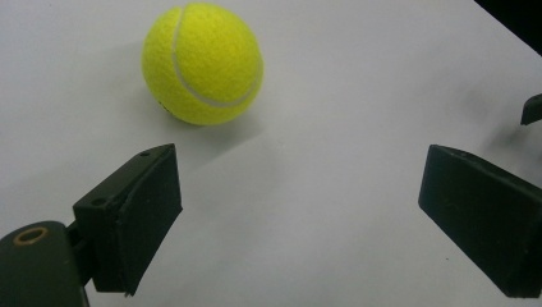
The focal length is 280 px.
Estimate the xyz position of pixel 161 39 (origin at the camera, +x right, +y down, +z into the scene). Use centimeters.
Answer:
(-5.3, -5.5, 13.3)

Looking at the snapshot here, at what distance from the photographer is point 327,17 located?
272 mm

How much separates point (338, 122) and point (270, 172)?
7.3cm

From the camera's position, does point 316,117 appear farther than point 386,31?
No

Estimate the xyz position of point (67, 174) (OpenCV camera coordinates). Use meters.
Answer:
(-0.110, 0.011, 0.148)

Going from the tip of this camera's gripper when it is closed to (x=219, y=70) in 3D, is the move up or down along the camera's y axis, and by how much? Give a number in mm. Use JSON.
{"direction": "up", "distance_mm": 42}

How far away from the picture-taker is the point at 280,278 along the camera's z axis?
0.155 metres

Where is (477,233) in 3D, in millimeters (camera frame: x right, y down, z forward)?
(59, 23, 79)

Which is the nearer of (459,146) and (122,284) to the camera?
(122,284)

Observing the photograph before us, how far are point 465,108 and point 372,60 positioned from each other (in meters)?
0.106

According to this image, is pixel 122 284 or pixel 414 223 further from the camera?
pixel 414 223

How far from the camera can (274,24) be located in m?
0.245

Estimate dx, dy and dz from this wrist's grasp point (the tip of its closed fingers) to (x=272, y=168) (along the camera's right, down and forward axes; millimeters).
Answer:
(-9, 8, 72)

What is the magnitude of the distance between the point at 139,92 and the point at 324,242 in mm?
152

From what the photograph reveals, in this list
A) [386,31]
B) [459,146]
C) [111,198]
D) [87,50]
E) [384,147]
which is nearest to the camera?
[111,198]

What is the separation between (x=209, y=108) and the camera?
0.473ft

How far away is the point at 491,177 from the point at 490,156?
0.225 metres

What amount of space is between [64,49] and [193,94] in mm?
111

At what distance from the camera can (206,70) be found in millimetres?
132

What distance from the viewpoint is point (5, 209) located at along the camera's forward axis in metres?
0.134

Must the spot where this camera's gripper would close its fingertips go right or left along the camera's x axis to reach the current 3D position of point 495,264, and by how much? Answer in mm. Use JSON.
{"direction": "right", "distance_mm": 51}

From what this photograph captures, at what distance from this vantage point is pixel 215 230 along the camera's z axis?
0.156 meters

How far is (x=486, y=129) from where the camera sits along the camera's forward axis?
266 mm

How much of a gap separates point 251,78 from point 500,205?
116mm

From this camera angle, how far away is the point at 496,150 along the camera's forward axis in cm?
25.7

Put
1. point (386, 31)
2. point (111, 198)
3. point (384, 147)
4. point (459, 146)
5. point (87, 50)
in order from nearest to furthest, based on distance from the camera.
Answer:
point (111, 198)
point (87, 50)
point (384, 147)
point (459, 146)
point (386, 31)

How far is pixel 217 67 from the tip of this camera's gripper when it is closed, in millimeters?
60
